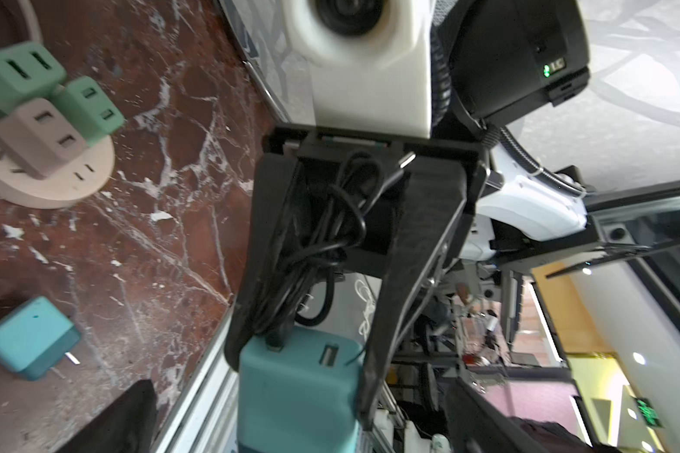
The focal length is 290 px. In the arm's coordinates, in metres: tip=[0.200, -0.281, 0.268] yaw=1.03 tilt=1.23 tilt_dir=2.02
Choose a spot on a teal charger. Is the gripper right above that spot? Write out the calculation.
Teal charger: pixel (297, 384)
Spot straight below the gripper: (300, 398)
Offset right in the picture ~ -0.006 m
Offset up in the picture ~ 0.004 m
Picture right, in the arm's axes = (cos(yaw), sin(yaw)) = (cos(1.03), sin(1.03)) = (0.515, 0.857)
Picture up, in the arm's axes = (-sin(yaw), cos(yaw)) = (-0.857, 0.515)
Move = offset right * picture right + offset up * picture up = -0.006 * (0.515, 0.857) + 0.004 * (-0.857, 0.515) = (-0.007, -0.003) m
New position = tip + move = (0.200, -0.281) + (-0.007, -0.003) = (0.193, -0.284) m
Distance to move = sqrt((-0.007)**2 + (-0.003)**2) = 0.008 m
Lined up (within 0.02 m)? 0.008 < 0.02, so yes
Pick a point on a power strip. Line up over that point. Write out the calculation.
Power strip: pixel (83, 175)
Spot straight below the gripper: (300, 398)
Offset right in the picture ~ -0.011 m
Offset up in the picture ~ 0.160 m
Picture right, in the arm's axes = (cos(yaw), sin(yaw)) = (cos(1.03), sin(1.03)) = (0.515, 0.857)
Picture up, in the arm's axes = (-sin(yaw), cos(yaw)) = (-0.857, 0.515)
Move = offset right * picture right + offset up * picture up = -0.011 * (0.515, 0.857) + 0.160 * (-0.857, 0.515) = (-0.143, 0.073) m
New position = tip + move = (0.200, -0.281) + (-0.143, 0.073) = (0.057, -0.208) m
Distance to move = sqrt((-0.143)**2 + 0.073**2) = 0.161 m
Lined up before the move (within 0.02 m)? 0.161 >= 0.02, so no
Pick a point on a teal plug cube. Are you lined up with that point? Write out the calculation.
Teal plug cube: pixel (19, 74)
Spot straight below the gripper: (300, 398)
Offset right in the picture ~ -0.076 m
Offset up in the picture ~ 0.181 m
Picture right, in the arm's axes = (cos(yaw), sin(yaw)) = (cos(1.03), sin(1.03)) = (0.515, 0.857)
Picture up, in the arm's axes = (-sin(yaw), cos(yaw)) = (-0.857, 0.515)
Move = offset right * picture right + offset up * picture up = -0.076 * (0.515, 0.857) + 0.181 * (-0.857, 0.515) = (-0.194, 0.028) m
New position = tip + move = (0.200, -0.281) + (-0.194, 0.028) = (0.006, -0.253) m
Distance to move = sqrt((-0.194)**2 + 0.028**2) = 0.196 m
Lined up (within 0.02 m)? 0.196 >= 0.02, so no
